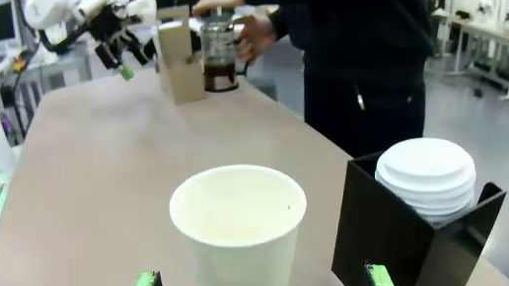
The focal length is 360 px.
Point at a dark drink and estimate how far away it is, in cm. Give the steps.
Location: (220, 74)
Edges: (220, 66), (221, 91)
Size in the image = √((221 − 220)² + (91 − 66)²) = 25 px
True size ≈ 6.5 cm
Depth = focal length × true size / size in the image = 360 × 6.5 / 25 = 93.6 cm
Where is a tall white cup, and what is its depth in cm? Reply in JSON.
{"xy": [238, 258], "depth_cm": 20.4}
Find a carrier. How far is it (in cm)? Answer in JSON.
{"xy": [180, 62], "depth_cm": 89.5}
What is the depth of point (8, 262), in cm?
40.5
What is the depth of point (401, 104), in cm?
69.8
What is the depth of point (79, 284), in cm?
38.0
